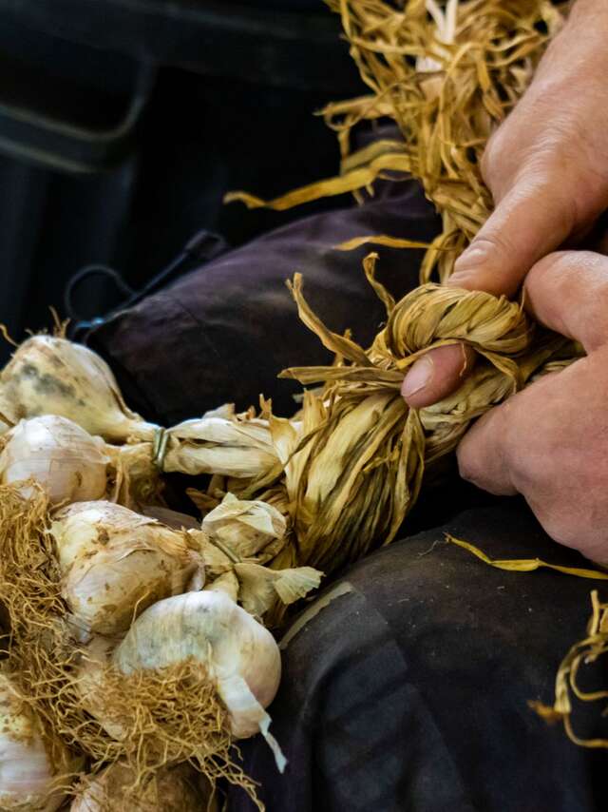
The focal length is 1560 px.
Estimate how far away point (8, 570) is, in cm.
50.7
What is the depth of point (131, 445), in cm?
58.0
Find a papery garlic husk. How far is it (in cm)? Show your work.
Location: (213, 651)
Edges: (144, 611), (274, 695)
Size in the image = √((274 − 144)² + (695 − 611)²) = 155 px
Physical size ≈ 4.8 cm
Depth = focal length × physical size ÷ size in the image = 1560 × 4.8 ÷ 155 = 48.3 cm
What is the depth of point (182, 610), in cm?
48.8
